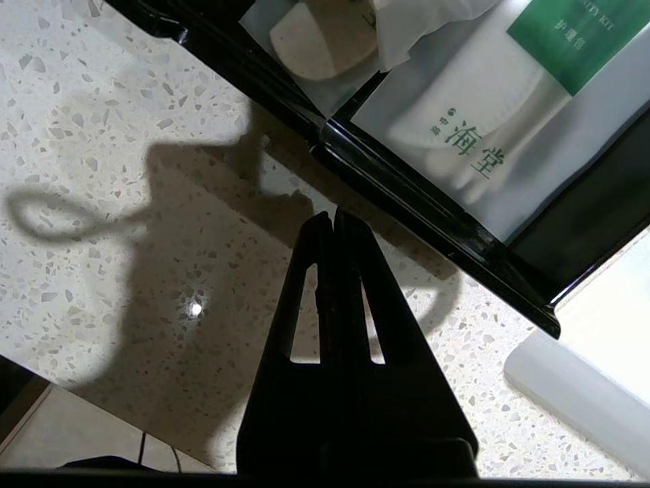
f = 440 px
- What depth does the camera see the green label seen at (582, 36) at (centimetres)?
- About 12.5 centimetres from the camera.
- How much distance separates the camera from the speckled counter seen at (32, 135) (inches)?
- I'd estimate 6.1 inches.
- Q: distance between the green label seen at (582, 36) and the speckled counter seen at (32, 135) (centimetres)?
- Best guess: 18.1 centimetres.
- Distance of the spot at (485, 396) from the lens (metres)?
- Looks like 0.206 metres.
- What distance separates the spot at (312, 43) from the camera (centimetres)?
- The camera is 12.8 centimetres from the spot at (312, 43).
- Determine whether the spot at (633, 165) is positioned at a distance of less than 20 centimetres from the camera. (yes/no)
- Yes
